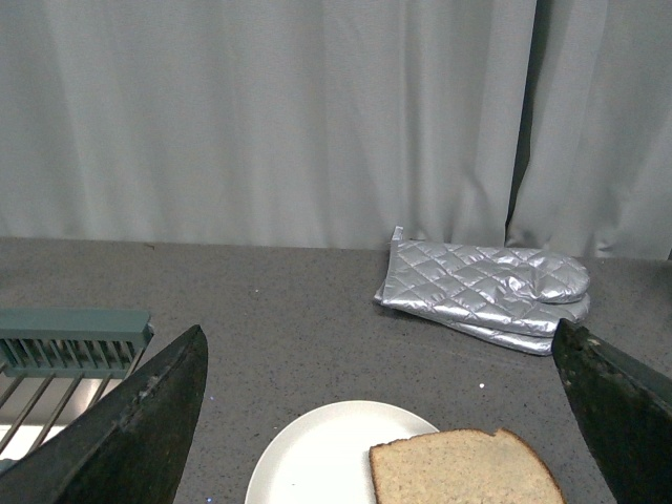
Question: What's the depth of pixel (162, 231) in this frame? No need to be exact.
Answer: About 64 cm.

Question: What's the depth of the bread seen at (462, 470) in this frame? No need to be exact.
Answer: About 33 cm.

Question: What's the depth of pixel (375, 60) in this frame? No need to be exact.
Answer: About 51 cm.

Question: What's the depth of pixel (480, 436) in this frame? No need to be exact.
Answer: About 34 cm.

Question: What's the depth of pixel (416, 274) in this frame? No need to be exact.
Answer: About 54 cm.

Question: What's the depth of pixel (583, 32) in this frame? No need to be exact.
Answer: About 46 cm.

